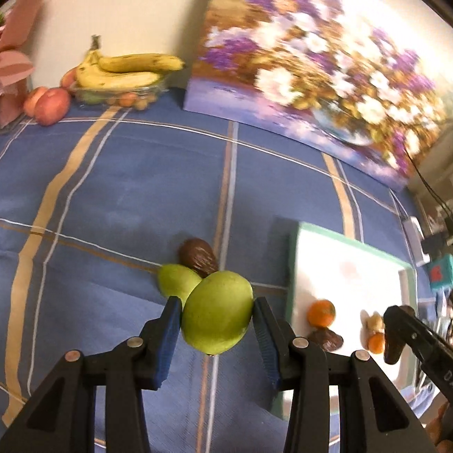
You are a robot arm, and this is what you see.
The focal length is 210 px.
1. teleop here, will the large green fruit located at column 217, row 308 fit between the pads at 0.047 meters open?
Yep.
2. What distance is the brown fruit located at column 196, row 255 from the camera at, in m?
Its depth is about 0.205 meters.
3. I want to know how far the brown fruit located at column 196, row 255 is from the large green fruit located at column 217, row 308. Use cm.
Roughly 10.6 centimeters in a straight line.
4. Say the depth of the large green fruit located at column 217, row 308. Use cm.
Depth: 10.3 centimeters.
